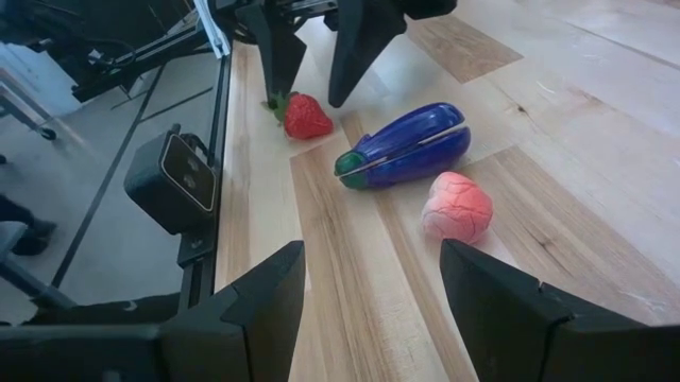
Operator: Before grasping the pink ridged toy fruit @ x=459, y=206, does the gripper need to go left?
Robot: no
Operator: Where do I need to move, side to side and up and down, to be pointing at the strawberry @ x=299, y=111 in inches?
Robot: 1.6 inches to the left and 0.9 inches up should do it.
Operator: side-to-side offset of the purple-blue eggplant @ x=417, y=148 from fingertips
(in inches)
Robot: Estimate: 1.1 inches to the right.
Operator: Along the gripper's forward direction, how far do the fingertips have left to the pink ridged toy fruit @ x=459, y=206 in inches?
Robot: About 1.3 inches.
Operator: Along the gripper's forward direction, how far do the fingertips have left to the purple-blue eggplant @ x=417, y=148 in inches?
Robot: 3.0 inches ahead.
